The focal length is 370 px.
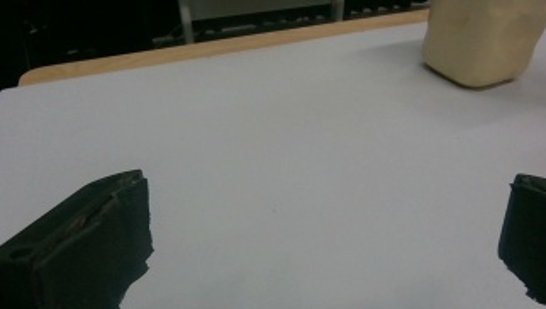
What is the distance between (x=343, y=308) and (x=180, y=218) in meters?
0.109

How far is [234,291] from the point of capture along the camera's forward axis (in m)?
0.184

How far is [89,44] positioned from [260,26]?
785mm

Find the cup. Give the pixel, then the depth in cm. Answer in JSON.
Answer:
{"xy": [490, 24], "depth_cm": 30.3}

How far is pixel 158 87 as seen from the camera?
362 mm

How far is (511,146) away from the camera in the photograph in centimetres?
27.4

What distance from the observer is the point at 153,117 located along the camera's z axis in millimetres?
317

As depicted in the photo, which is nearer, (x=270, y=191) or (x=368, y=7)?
(x=270, y=191)

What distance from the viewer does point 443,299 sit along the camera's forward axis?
175 millimetres

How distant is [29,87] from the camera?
0.367 meters

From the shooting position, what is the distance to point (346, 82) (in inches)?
14.25

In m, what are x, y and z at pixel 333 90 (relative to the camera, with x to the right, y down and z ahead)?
(0.057, -0.060, 0.350)

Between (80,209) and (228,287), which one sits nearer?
(80,209)

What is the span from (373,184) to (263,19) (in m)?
1.737

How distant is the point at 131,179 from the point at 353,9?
8.368 ft

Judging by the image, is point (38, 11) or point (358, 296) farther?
point (38, 11)

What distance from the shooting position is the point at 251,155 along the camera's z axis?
273 mm

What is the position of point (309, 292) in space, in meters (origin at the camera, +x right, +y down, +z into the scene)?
(0.019, 0.070, 0.181)
